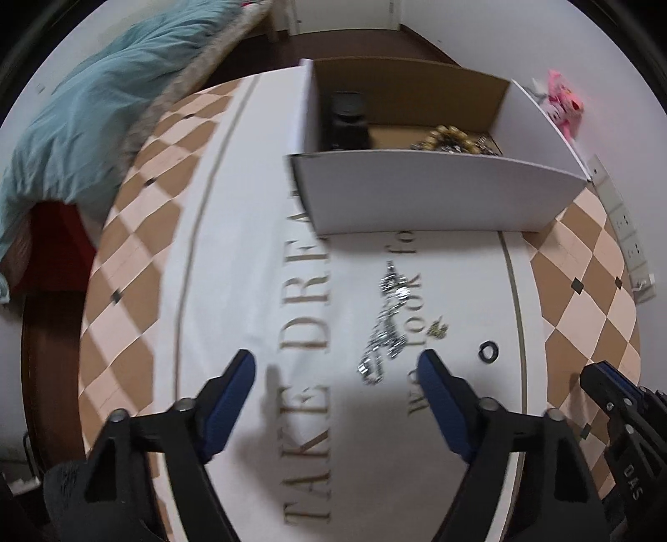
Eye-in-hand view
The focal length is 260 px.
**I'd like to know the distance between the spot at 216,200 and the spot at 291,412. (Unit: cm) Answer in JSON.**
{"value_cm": 16.1}

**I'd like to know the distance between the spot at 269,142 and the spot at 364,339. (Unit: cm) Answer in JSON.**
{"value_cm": 18.2}

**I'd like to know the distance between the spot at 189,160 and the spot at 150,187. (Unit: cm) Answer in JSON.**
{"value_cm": 4.9}

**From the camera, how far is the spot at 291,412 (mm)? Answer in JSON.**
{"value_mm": 127}

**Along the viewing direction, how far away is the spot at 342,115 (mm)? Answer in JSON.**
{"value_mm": 125}

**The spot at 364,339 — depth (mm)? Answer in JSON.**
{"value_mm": 138}

